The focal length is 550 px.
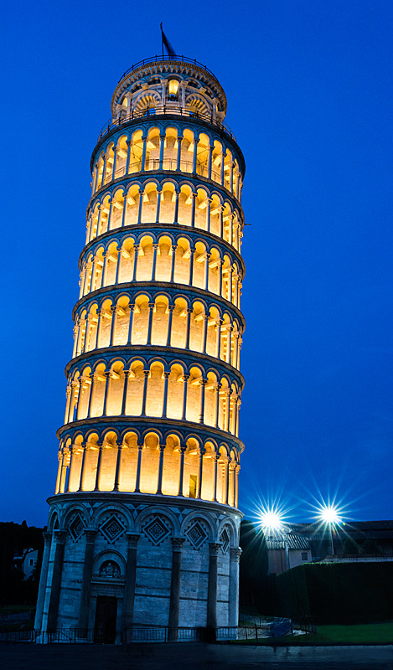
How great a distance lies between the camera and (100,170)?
39031 mm

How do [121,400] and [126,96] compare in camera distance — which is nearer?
[121,400]

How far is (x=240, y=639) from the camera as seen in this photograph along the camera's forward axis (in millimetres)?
29969

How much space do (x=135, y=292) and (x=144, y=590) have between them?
15.9m

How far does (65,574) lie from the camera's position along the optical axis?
28203 mm

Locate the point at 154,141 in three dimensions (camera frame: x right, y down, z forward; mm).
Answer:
(-2802, -12975, 36969)

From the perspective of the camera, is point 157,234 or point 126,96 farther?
point 126,96

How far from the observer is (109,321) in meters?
33.9

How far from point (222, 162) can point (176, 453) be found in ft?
66.6

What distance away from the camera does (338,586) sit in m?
41.1

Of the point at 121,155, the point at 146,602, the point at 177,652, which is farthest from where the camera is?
the point at 121,155

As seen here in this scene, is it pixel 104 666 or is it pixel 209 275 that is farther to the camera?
pixel 209 275

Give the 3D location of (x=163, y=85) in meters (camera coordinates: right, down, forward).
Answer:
(-2.39, -18.31, 40.47)

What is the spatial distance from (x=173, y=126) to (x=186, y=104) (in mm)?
5095

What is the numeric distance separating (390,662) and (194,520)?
507 inches

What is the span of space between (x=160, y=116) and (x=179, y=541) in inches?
1038

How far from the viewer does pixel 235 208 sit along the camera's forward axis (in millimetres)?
38281

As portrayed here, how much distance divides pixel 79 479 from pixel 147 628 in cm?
833

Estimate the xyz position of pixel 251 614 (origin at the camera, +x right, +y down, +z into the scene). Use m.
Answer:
(5.44, 27.51, 54.41)

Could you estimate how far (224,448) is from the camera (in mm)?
31531

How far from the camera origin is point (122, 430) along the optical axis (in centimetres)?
2923

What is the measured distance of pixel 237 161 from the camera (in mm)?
40375

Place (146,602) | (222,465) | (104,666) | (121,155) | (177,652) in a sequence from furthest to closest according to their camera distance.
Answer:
(121,155) > (222,465) > (146,602) > (177,652) > (104,666)
